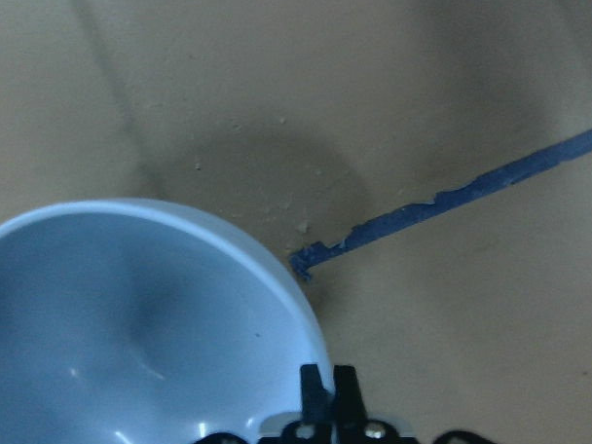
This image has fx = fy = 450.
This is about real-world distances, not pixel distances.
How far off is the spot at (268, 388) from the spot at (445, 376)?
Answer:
91mm
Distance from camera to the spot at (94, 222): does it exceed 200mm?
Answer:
no
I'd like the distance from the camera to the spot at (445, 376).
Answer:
225mm
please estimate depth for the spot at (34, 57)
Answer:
211mm
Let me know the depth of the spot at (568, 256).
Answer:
217mm
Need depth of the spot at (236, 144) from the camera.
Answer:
214mm
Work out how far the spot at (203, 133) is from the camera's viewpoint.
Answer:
213mm
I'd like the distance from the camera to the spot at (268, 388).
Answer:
199mm
